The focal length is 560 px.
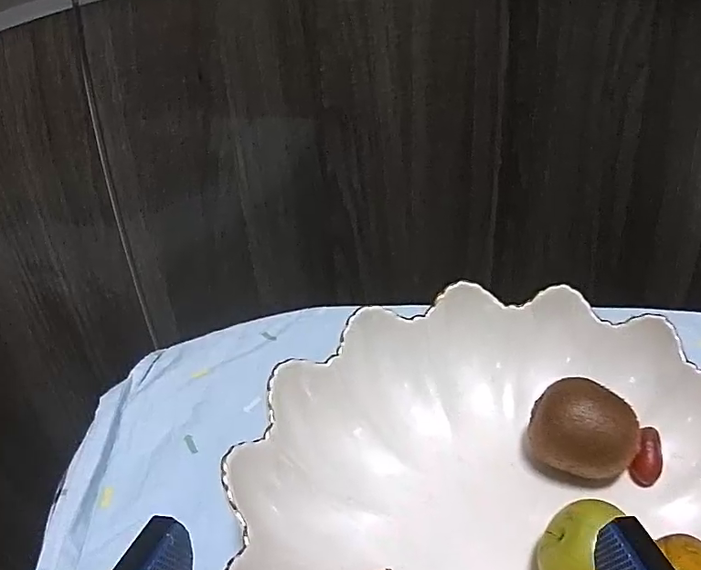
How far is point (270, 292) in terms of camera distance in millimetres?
543

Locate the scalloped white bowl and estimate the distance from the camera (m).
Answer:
(307,407), 0.282 m

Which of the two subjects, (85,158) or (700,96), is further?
(700,96)

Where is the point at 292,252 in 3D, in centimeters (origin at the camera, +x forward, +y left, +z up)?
(54.0, 5.6, 3.2)

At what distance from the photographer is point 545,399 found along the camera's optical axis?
0.28 meters

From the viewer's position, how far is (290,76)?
45.8cm

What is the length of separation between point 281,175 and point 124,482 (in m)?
0.30

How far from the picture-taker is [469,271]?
71.8 cm

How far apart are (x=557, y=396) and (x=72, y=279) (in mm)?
365

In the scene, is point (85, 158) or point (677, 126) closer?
point (85, 158)

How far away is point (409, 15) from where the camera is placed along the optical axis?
1.636 ft

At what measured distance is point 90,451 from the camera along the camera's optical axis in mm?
319

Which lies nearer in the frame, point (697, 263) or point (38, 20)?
point (38, 20)

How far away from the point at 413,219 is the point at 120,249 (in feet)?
1.05

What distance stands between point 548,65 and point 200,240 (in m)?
0.40

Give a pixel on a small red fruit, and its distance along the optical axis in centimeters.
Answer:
(649,457), 26.9 centimeters

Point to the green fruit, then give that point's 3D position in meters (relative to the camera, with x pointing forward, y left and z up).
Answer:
(569, 549), at (0.206, -0.093, -0.111)

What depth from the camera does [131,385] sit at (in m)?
0.37

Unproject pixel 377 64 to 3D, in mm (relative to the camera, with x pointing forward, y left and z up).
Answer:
(503, -22, 210)

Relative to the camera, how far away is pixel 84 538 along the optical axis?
26.5 centimetres
